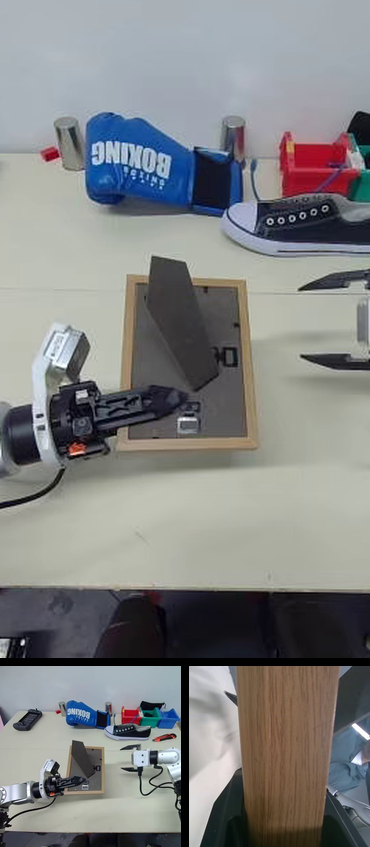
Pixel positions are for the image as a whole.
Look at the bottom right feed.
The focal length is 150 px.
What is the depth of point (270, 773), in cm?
5.1
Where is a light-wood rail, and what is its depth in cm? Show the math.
Position in the image: (284, 756)
Opposite edges: (242, 756), (330, 756)
Apparent size = 330 - 242 = 88 px
Actual size ≈ 3.1 cm
Depth = focal length * actual size / apparent size = 150 * 3.1 / 88 = 5.3 cm
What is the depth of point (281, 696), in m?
0.048
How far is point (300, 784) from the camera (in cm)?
5.2
